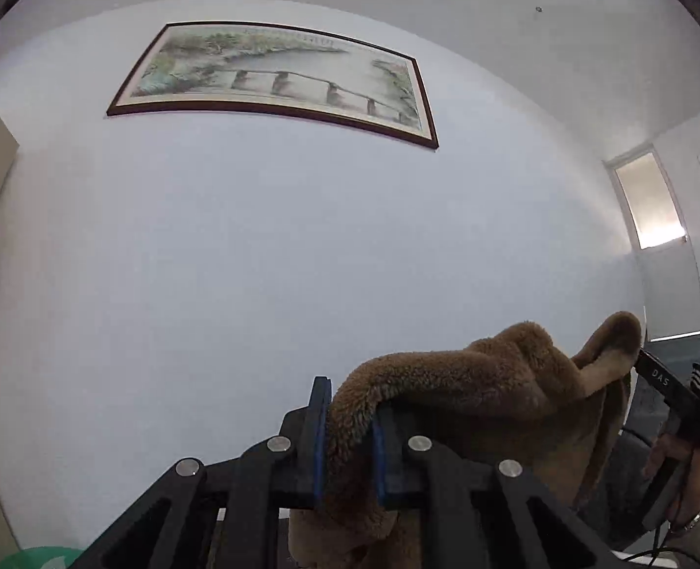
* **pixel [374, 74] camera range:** 111.5 cm
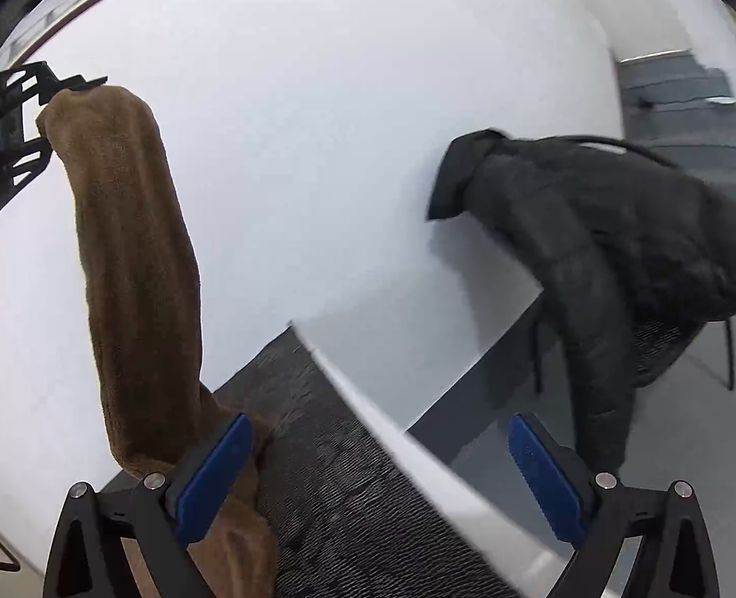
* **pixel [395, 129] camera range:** 66.3 cm
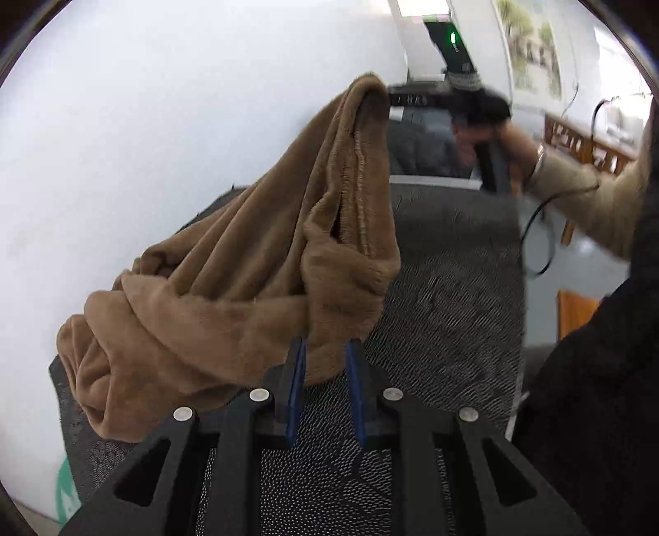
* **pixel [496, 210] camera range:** 34.0 cm
